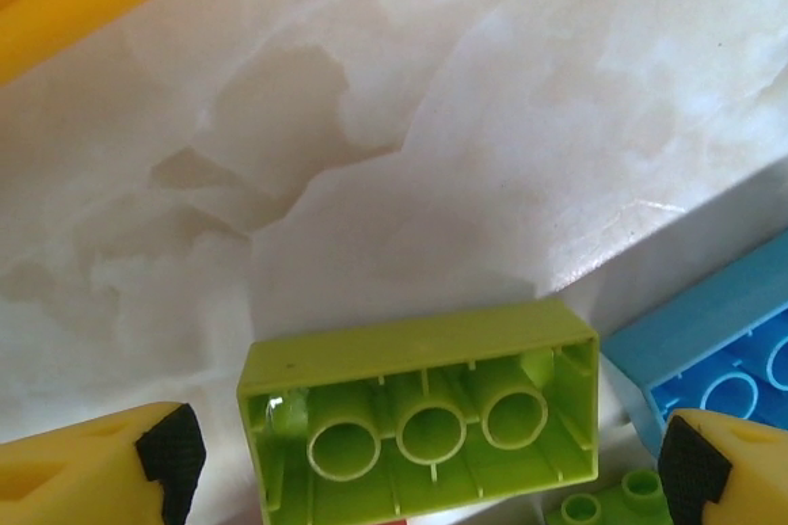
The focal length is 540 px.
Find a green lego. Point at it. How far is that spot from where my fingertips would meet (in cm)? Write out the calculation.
Where the fingertips would meet: at (429, 432), depth ≈ 9.4 cm
Green lego: at (399, 419), depth ≈ 9.6 cm
Forward = object depth − fingertip depth = 9.6 − 9.4 = 0.2 cm
Right of the fingertips ≈ -0.5 cm
Down from the fingertips ≈ -0.1 cm
Total distance = √(forward² + right² + down²) = √(0.2² + (-0.5)² + (-0.1)²) = 0.5 cm
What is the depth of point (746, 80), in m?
0.115
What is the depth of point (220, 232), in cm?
10.3
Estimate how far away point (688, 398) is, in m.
0.106
